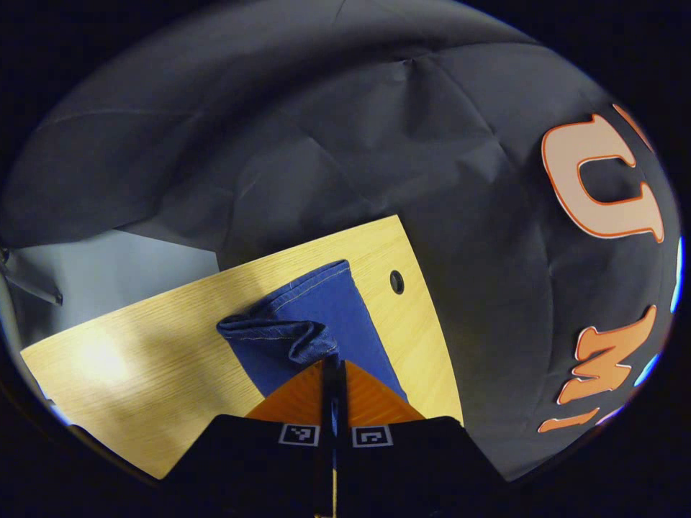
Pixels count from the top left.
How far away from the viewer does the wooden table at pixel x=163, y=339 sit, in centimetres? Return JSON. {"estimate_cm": 15.7}
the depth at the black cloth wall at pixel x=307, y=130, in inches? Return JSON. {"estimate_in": 19.1}
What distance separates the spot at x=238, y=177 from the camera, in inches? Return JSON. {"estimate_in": 23.6}
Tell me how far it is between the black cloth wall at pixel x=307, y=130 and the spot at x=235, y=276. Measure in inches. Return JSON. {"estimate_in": 18.0}
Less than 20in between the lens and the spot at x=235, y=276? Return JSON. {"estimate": true}
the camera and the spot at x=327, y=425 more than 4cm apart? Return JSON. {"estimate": true}
